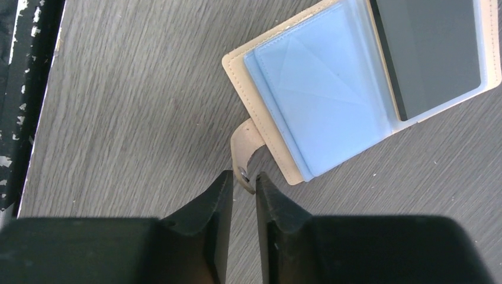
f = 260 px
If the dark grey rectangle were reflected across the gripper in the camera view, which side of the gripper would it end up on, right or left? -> left
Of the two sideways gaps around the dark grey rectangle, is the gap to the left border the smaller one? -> no
